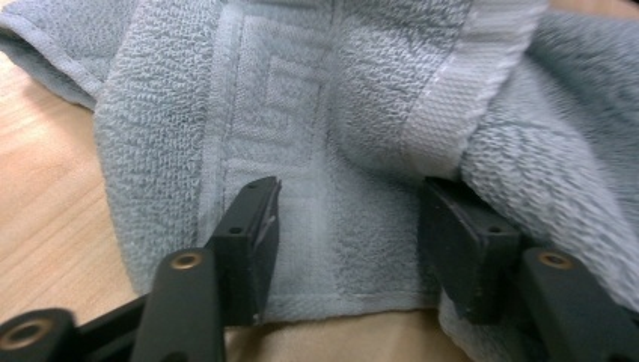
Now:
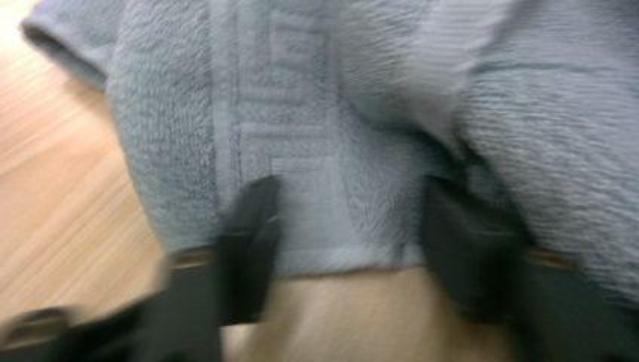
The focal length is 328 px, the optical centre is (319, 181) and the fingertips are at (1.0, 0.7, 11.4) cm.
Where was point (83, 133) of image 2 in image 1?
[46, 142]
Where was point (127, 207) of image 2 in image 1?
[92, 230]
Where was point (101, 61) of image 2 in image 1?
[81, 74]
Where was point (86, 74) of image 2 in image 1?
[55, 82]
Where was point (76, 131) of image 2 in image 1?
[37, 139]
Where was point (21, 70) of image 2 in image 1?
out of view
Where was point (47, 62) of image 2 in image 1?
[5, 60]
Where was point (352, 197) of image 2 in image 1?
[333, 241]
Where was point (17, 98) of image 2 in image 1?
out of view
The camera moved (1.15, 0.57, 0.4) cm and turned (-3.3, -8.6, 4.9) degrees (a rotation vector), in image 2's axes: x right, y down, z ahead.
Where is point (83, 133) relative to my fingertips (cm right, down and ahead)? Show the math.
Same point in image 1: (46, 142)
Lens distortion: small
Without the rotation = (46, 142) rotated by (3.3, 8.6, -4.9) degrees = (116, 147)
Disparity in x = 116 - 83 = 33 px
Pixels from centre = 116 - 319 = -203 px
Depth = (focal length * move right - pixels from centre * move ahead) / disparity = (328 * 1.15 - (-203) * 0.4) / 33 = (377.2 - (-81.2)) / 33 = 458.4 / 33 = 13.9 cm
Right of the camera = (x - centre x) * depth / focal length = (83 - 319) * 13.9 / 328 = -10.0 cm
Down from the camera = (y - centre y) * depth / focal length = (133 - 181) * 13.9 / 328 = -2.0 cm
Offset = (right, down, depth) - fingertips = (-10.0, -2.0, 13.9) - (1.0, 0.7, 11.4) = (-11.0, -2.7, 2.5) cm
Between the fingers? no
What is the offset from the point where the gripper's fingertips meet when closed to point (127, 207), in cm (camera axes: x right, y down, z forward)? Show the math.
Same point in image 1: (92, 230)
Lens distortion: small
Without the rotation = (92, 230) rotated by (3.3, 8.6, -4.9) degrees = (163, 223)
Disparity in x = 163 - 127 = 36 px
Pixels from centre = 163 - 319 = -156 px
Depth = (focal length * move right - pixels from centre * move ahead) / disparity = (328 * 1.15 - (-156) * 0.4) / 36 = (377.2 - (-62.4)) / 36 = 439.6 / 36 = 12.2 cm
Right of the camera = (x - centre x) * depth / focal length = (127 - 319) * 12.2 / 328 = -7.1 cm
Down from the camera = (y - centre y) * depth / focal length = (207 - 181) * 12.2 / 328 = 1.0 cm
Offset = (right, down, depth) - fingertips = (-7.1, 1.0, 12.2) - (1.0, 0.7, 11.4) = (-8.1, 0.3, 0.8) cm
Between the fingers? no
